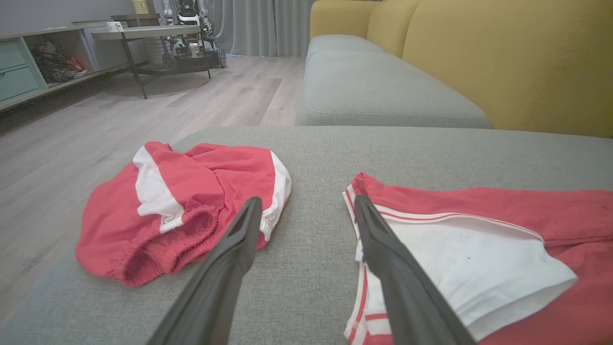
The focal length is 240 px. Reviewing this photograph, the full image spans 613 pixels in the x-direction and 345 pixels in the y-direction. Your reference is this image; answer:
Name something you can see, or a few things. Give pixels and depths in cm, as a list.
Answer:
- garment (479, 205): 23.9 cm
- low table (148, 33): 159.8 cm

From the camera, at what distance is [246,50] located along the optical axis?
3.299 metres

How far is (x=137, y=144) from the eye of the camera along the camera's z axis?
1158 millimetres

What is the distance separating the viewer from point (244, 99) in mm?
1724

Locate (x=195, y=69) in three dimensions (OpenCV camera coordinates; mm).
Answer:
(-1064, -954, 2297)

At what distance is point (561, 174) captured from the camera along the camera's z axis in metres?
0.317

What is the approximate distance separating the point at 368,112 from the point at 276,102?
44.84 inches

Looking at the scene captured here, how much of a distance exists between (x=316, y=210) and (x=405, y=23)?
155.8cm

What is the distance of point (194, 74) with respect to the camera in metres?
2.341

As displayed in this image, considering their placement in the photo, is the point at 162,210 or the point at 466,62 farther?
the point at 466,62

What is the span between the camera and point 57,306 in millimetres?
195

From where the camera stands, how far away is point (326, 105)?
66.9 cm

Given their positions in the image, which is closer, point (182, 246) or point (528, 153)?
point (182, 246)

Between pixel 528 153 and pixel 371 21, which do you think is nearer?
pixel 528 153

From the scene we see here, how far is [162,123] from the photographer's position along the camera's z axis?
1379 millimetres

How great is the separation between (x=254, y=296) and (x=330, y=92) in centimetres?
63.9

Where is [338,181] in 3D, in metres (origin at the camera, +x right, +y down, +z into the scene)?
(0.044, 0.020, 0.305)

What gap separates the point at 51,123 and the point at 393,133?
1983mm
